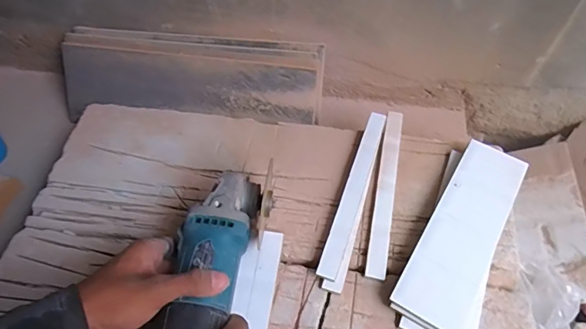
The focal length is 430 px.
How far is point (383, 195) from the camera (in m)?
0.55
